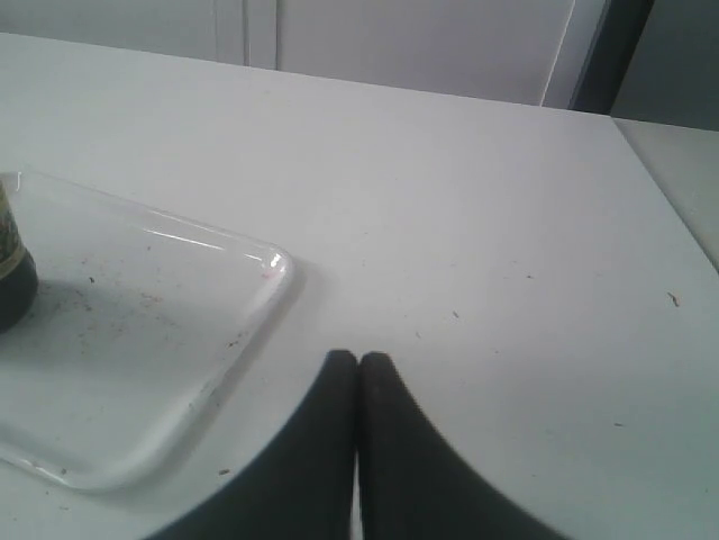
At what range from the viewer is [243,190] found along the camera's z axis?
46.8cm

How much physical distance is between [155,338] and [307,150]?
0.882ft

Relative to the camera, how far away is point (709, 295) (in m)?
0.419

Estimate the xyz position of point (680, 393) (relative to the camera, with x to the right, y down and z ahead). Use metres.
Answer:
(0.194, 0.088, 0.337)

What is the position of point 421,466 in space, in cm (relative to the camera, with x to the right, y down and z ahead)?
(0.9, 3.0, 7.5)

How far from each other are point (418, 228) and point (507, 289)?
89 millimetres

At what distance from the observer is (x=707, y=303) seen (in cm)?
41.0

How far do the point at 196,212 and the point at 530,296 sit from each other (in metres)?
0.260

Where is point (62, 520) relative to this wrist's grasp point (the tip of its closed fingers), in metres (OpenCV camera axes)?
(-0.127, 0.086, 0.120)

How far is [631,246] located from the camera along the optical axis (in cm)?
46.1

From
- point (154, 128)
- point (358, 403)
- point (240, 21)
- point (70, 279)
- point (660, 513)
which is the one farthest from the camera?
point (240, 21)

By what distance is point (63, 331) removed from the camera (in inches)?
12.72

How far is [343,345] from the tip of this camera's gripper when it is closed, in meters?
0.219

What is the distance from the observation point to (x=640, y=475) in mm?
288

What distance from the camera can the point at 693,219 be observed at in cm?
51.3

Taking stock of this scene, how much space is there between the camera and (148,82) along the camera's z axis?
2.070ft

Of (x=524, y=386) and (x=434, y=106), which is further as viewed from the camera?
(x=434, y=106)

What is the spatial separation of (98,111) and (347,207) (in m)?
0.286

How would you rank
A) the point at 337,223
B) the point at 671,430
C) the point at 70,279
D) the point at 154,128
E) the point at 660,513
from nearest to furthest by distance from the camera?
1. the point at 660,513
2. the point at 671,430
3. the point at 70,279
4. the point at 337,223
5. the point at 154,128

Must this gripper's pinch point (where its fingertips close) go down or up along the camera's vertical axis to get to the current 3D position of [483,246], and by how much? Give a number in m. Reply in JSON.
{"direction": "up", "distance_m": 0.032}

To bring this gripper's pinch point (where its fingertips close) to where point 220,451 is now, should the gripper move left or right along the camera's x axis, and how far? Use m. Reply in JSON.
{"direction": "left", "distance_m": 0.067}

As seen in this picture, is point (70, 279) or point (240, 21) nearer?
point (70, 279)

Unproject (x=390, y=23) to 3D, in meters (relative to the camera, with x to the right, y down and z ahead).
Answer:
(0.055, -0.374, 0.932)

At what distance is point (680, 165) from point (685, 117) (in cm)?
44.0

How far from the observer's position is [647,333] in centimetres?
37.7

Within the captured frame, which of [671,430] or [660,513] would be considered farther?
[671,430]

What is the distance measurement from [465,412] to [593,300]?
0.151 meters
